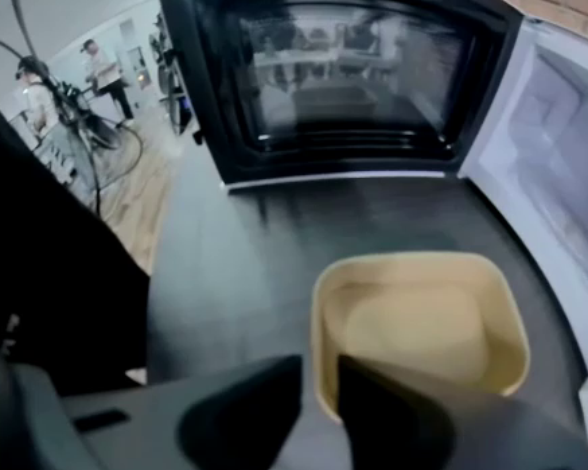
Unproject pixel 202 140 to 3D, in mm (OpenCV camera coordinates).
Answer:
(-97, -100, 201)

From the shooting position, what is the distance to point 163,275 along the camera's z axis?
0.206 metres

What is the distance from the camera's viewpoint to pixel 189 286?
195 mm

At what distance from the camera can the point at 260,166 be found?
0.251 m

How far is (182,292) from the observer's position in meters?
0.192

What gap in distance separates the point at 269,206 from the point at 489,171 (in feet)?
1.002

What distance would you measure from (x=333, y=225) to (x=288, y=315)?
107 mm

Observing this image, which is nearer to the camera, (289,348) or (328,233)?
(289,348)

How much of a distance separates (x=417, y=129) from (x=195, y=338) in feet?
1.123

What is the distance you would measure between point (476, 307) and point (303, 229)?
0.197 meters

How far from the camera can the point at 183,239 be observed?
23.1 centimetres

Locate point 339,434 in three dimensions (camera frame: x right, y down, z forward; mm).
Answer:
(31, 150, 109)

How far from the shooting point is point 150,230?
1244 millimetres

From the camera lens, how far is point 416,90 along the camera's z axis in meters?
0.184

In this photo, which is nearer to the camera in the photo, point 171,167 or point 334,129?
point 334,129

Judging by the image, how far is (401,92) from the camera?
0.619ft

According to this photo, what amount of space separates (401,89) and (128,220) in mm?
1776

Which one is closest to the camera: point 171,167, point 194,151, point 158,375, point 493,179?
point 158,375

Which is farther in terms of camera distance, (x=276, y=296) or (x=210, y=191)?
(x=210, y=191)

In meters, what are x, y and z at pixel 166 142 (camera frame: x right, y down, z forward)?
(-1.325, -0.977, 1.898)

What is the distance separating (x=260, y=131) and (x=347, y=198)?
0.132 metres

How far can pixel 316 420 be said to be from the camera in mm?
118

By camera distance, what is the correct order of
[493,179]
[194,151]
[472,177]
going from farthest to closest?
[194,151]
[472,177]
[493,179]
